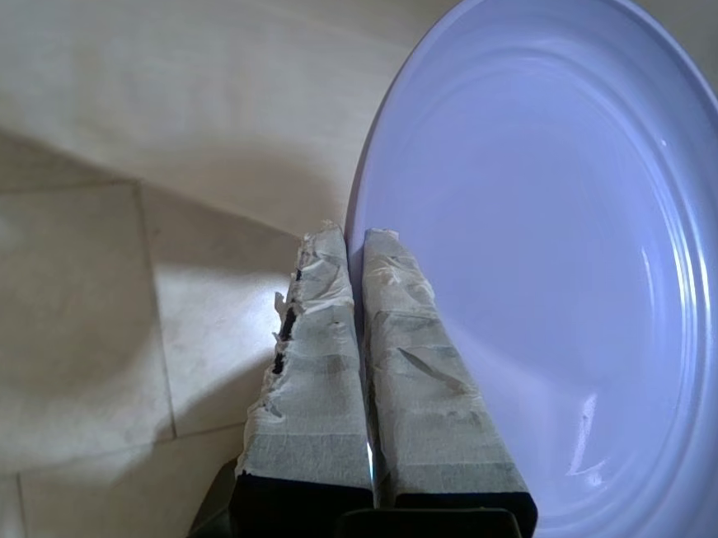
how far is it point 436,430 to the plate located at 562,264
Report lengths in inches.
5.2
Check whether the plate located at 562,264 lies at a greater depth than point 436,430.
Yes
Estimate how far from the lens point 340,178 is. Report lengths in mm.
404
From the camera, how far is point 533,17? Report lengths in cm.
17.3
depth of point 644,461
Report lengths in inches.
7.9
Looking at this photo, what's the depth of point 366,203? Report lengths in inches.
5.4
